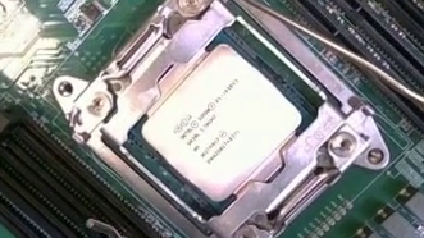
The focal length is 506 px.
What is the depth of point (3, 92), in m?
0.180
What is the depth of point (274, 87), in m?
0.163
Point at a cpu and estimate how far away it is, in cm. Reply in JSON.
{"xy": [223, 120], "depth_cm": 16.6}
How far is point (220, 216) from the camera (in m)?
0.172
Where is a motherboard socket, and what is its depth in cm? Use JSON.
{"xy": [115, 86], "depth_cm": 17.3}
